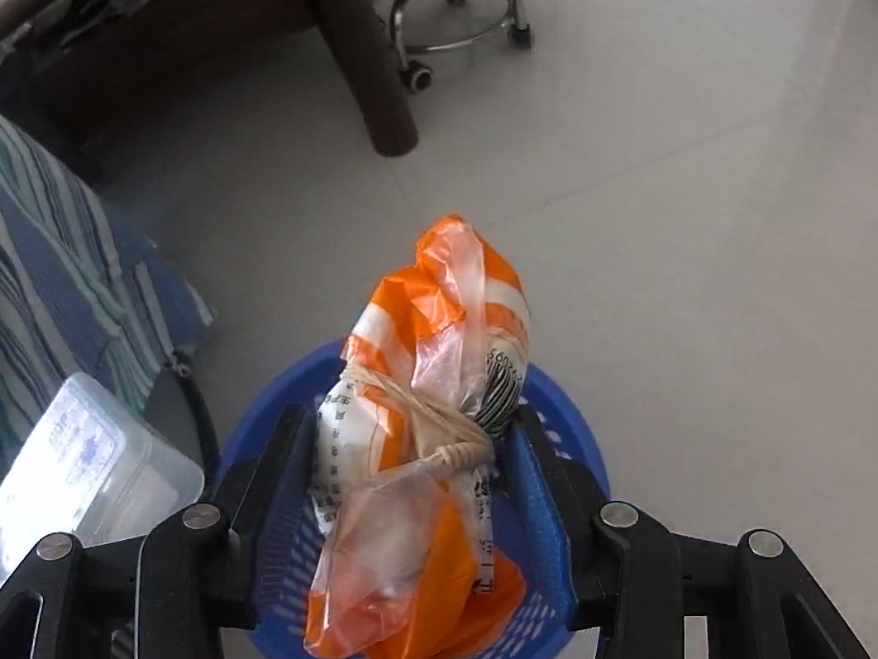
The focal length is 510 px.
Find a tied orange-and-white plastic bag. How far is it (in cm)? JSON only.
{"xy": [412, 581], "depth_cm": 8.7}
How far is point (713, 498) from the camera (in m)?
0.45
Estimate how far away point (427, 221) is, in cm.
69.4
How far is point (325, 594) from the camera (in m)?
0.09
